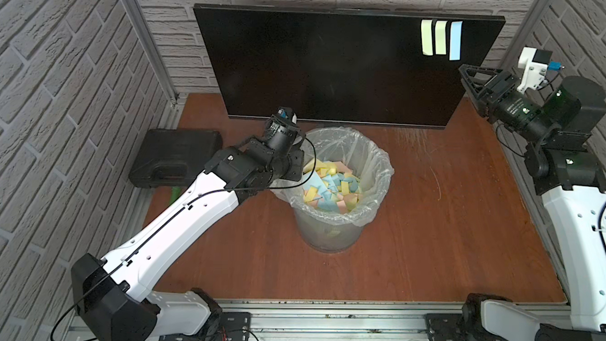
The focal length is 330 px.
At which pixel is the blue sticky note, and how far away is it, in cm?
(456, 26), 64.7 cm
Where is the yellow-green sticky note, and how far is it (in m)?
(440, 27), 0.651 m
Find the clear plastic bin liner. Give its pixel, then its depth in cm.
(344, 180), 90.1 cm
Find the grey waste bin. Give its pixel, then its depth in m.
(330, 236), 0.771 m
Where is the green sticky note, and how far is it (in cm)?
(426, 25), 64.7 cm
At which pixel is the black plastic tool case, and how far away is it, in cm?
(162, 161), 96.0 cm
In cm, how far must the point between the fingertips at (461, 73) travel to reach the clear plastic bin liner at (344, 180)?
41.2
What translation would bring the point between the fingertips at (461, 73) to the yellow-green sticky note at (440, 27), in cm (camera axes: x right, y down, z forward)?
-4.0, -9.1, 0.4
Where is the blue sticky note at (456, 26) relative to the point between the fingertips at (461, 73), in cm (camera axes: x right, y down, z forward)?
-1.1, -9.2, 0.0
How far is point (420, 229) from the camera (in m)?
0.920
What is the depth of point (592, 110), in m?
0.451
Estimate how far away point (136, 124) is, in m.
1.024
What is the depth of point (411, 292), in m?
0.815
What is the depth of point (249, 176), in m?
0.498
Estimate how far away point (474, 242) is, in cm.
89.6
